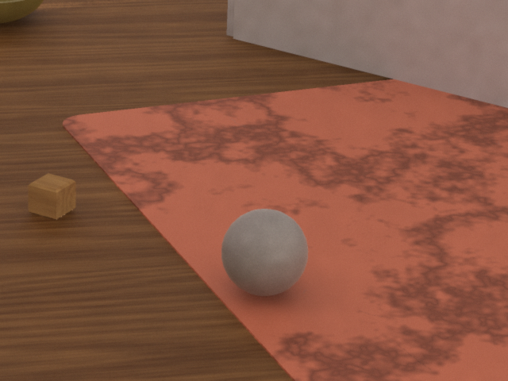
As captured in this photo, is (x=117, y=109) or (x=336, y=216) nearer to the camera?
(x=336, y=216)

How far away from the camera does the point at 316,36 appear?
1.178 metres

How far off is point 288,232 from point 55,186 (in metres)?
0.153

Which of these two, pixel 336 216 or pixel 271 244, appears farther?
pixel 336 216

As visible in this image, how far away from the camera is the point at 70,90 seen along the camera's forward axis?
110.9 cm

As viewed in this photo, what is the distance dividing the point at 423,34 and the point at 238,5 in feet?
0.480

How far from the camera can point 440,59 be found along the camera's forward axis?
1.129 metres

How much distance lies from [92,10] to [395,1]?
0.250 meters

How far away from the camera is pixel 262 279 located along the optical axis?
83.0 cm

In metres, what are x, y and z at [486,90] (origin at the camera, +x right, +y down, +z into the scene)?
(0.151, -0.065, 1.117)

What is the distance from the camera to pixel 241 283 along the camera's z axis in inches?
32.93

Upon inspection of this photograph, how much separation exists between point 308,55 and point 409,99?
99mm

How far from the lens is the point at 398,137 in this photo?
1.055 m

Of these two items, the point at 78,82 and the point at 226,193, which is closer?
the point at 226,193

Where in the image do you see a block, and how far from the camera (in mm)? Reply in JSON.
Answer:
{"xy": [51, 196], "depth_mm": 918}

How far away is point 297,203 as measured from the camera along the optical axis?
37.66 inches

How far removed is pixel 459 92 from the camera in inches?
44.44

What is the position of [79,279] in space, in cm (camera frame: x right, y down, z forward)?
(-8.7, 4.4, 86.1)
